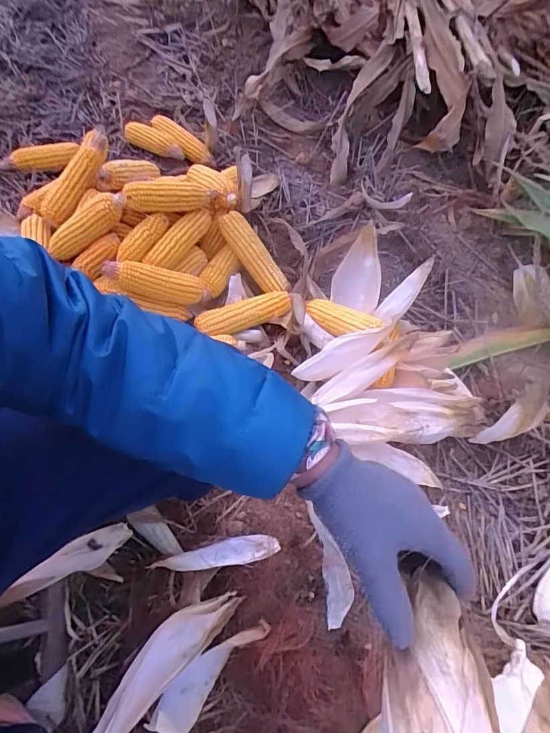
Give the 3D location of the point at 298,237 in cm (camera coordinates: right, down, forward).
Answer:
(5.1, -28.8, 97.3)

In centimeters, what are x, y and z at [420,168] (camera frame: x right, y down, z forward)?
(36.6, -49.9, 110.0)

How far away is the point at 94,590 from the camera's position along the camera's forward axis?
62.2cm

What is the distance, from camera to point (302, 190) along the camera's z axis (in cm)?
109.7

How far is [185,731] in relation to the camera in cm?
52.6

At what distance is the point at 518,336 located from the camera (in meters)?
0.86

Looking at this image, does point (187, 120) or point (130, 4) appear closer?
point (187, 120)

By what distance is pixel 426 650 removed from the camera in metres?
0.29

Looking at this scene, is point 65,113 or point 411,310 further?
point 65,113

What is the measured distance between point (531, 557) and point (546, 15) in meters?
1.30

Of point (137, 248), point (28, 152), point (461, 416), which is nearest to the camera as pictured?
point (461, 416)

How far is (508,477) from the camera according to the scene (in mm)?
754

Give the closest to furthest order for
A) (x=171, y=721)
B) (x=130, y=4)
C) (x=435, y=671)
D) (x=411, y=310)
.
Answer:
(x=435, y=671) → (x=171, y=721) → (x=411, y=310) → (x=130, y=4)

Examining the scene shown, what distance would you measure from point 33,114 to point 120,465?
4.052 ft

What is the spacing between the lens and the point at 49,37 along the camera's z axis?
4.706ft

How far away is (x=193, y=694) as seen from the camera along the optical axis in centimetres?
56.8

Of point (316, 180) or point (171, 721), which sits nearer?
point (171, 721)

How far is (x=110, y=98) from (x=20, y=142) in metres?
0.36

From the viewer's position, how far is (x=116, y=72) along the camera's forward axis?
140.0cm

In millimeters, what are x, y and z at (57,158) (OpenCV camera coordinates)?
(-516, -494, 1040)

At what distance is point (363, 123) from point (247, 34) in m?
0.67

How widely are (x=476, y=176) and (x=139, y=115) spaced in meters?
0.96

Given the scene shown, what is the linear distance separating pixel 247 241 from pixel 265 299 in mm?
145
